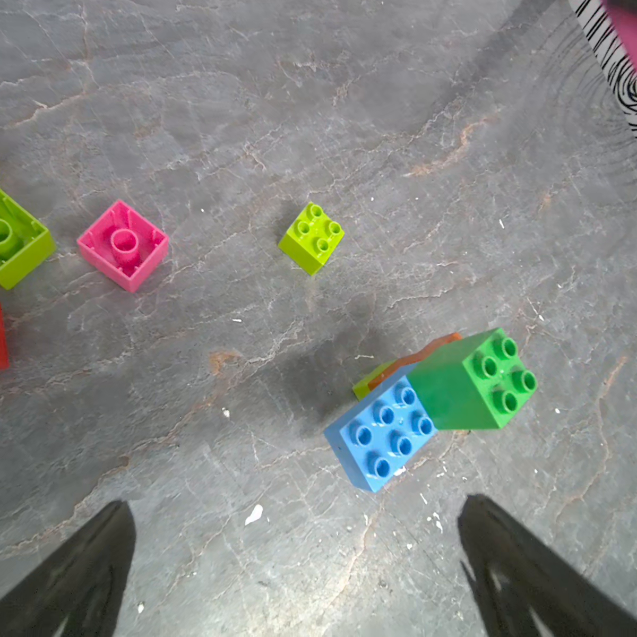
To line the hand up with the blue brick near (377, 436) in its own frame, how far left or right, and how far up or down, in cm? 4.0 cm to the right and 3.7 cm down
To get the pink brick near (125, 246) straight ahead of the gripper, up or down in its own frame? up
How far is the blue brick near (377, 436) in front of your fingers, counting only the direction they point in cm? 6.8 cm
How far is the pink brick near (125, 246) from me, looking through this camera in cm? 19.7 cm
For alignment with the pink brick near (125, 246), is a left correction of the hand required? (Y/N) Y
